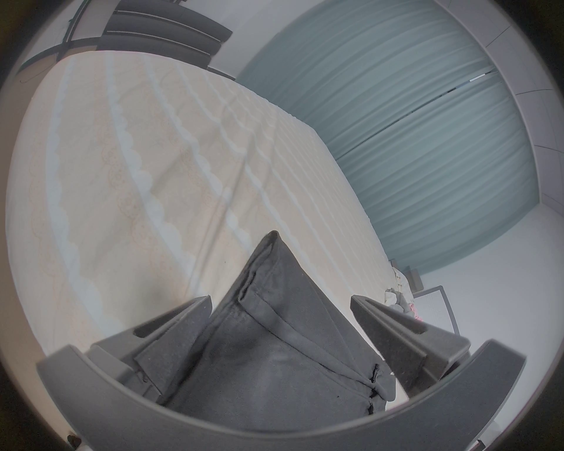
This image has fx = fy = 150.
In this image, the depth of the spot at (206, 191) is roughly 15 cm.
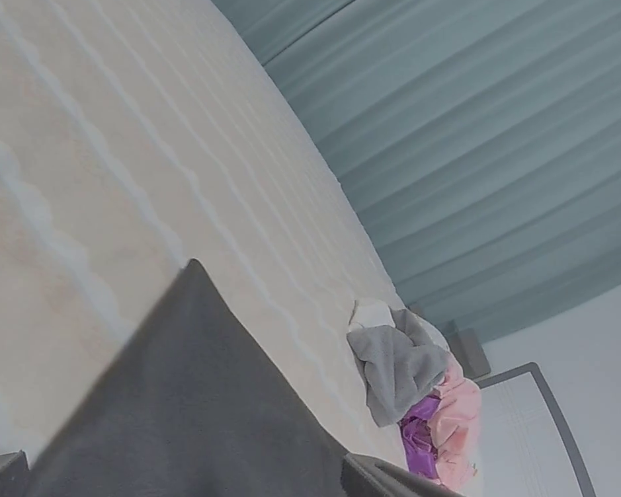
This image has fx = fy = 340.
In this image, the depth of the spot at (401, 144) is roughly 153 cm.
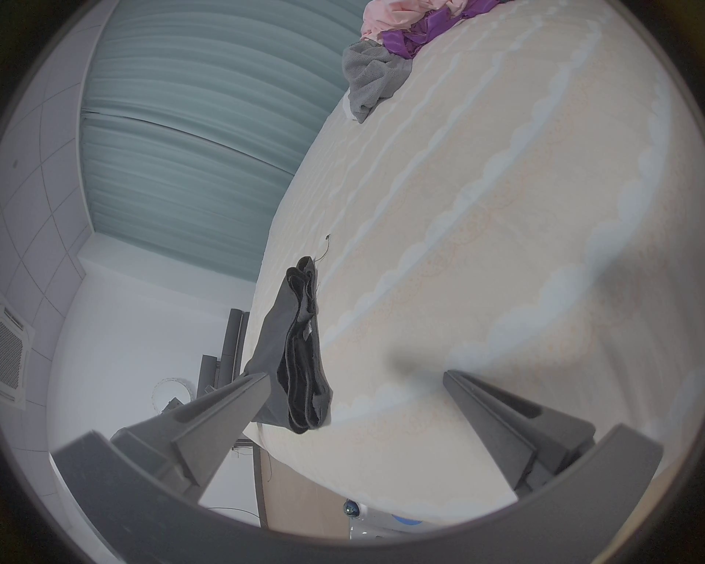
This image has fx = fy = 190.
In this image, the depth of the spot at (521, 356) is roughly 6 cm.
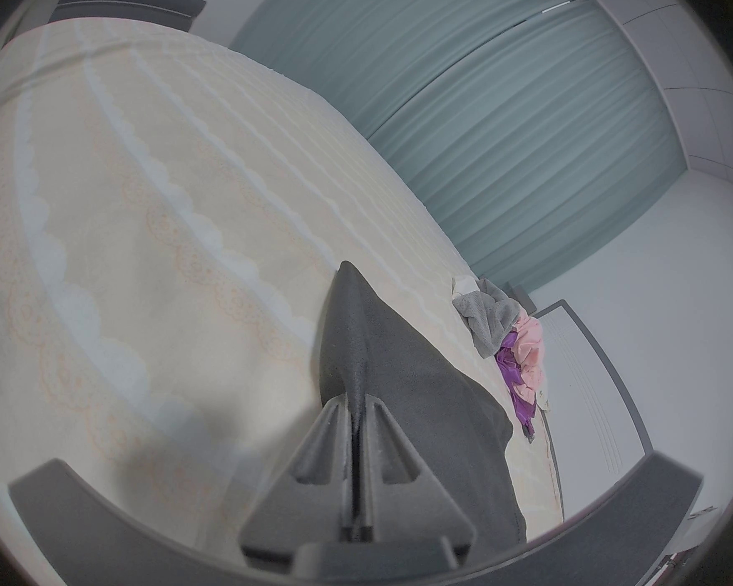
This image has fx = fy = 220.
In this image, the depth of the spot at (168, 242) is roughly 8 cm.
